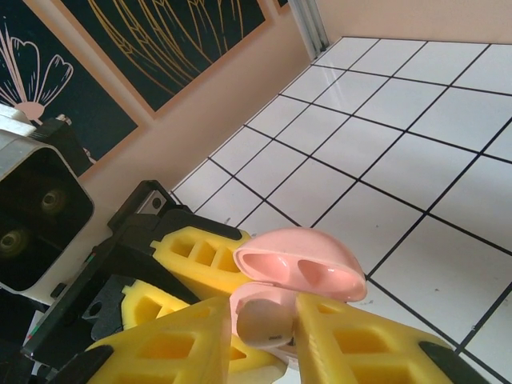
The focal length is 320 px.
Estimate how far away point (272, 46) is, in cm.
70.3
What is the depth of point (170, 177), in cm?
69.0
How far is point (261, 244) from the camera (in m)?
0.107
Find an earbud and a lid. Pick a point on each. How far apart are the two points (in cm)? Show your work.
Earbud: at (266, 322), depth ≈ 9.4 cm
Lid: at (298, 259), depth ≈ 10.1 cm
Gap in the image plane ≈ 2.0 cm
Depth gap = 10.1 - 9.4 = 0.7 cm
Total distance = sqrt(gap in the image plane^2 + depth gap^2) = sqrt(2.0^2 + 0.7^2) = 2.1 cm
